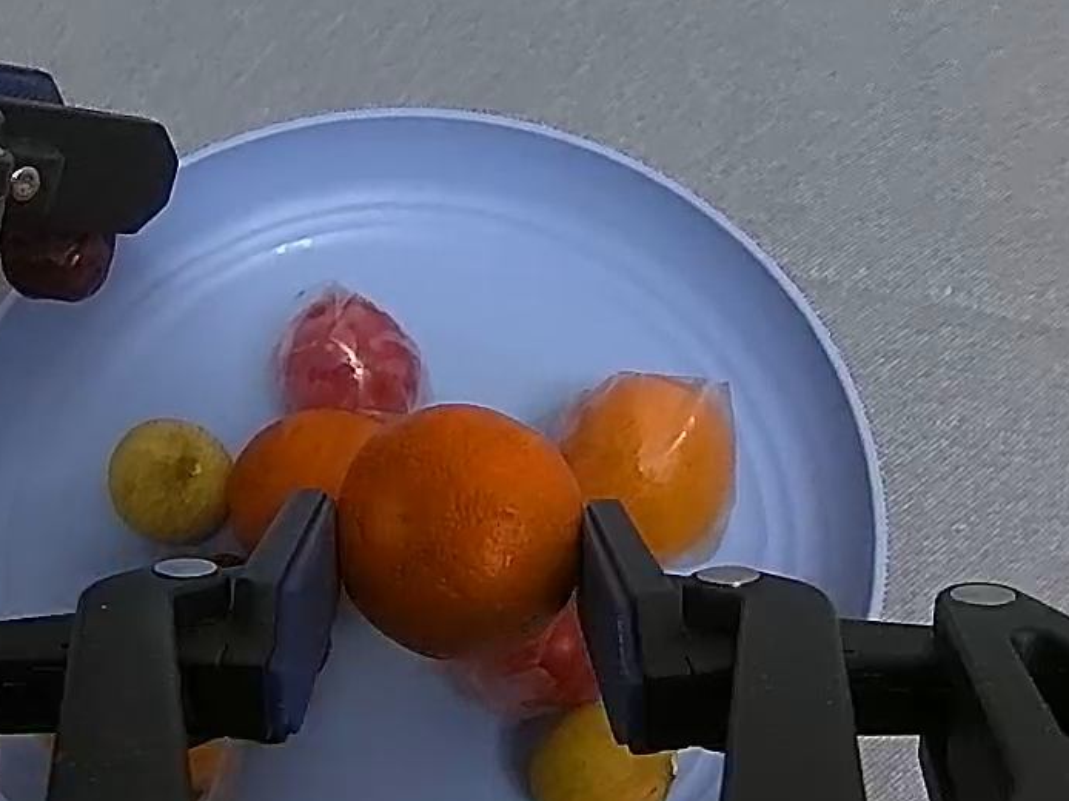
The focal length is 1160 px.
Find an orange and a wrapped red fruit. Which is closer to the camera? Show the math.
Orange: pixel (458, 507), depth: about 13.3 cm
Wrapped red fruit: pixel (347, 356), depth: about 23.6 cm
Depths: 13.3 < 23.6
Closer to the camera: orange
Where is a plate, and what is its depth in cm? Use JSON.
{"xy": [533, 205], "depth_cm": 28.3}
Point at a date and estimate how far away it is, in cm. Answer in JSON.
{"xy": [51, 264], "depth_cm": 17.2}
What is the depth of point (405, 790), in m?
0.211
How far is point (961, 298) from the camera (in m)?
0.283
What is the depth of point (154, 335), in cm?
27.2
